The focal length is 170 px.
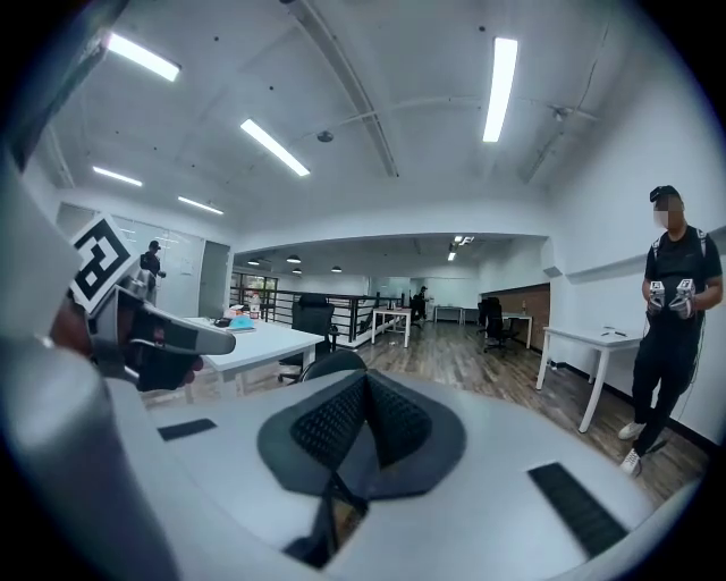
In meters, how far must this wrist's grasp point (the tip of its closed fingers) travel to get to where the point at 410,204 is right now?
3.450

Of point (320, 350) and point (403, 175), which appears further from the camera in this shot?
point (403, 175)

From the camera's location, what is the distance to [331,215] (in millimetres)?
3679

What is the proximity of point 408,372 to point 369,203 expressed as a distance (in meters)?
3.182

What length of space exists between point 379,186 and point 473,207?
1888 mm

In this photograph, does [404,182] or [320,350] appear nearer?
[320,350]

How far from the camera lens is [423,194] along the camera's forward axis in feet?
9.631

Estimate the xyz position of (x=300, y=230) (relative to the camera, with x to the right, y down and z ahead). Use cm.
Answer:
(-159.4, -137.8, 401.0)

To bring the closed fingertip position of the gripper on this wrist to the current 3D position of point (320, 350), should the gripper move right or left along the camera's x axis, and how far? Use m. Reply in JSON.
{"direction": "left", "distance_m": 0.475}

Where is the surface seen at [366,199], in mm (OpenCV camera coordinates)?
(58, -1831, 3373)

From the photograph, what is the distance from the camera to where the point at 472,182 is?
8.448ft

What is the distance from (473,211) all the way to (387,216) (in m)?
1.587

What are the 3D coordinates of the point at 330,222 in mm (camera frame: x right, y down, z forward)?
(-750, -1419, 3673)

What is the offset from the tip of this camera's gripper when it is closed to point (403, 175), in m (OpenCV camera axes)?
(0.801, -2.312, 2.986)

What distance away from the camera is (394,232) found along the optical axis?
311.2 cm

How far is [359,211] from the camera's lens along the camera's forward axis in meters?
3.429

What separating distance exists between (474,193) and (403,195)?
4.399 feet

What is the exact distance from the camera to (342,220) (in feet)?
11.705

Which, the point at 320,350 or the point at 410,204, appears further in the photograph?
the point at 410,204

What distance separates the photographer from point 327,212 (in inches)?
146.88

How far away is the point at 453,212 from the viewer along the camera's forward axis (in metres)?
2.710

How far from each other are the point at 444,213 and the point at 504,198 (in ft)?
3.830

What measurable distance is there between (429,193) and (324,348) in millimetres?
3154

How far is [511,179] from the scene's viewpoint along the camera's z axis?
227.1 centimetres
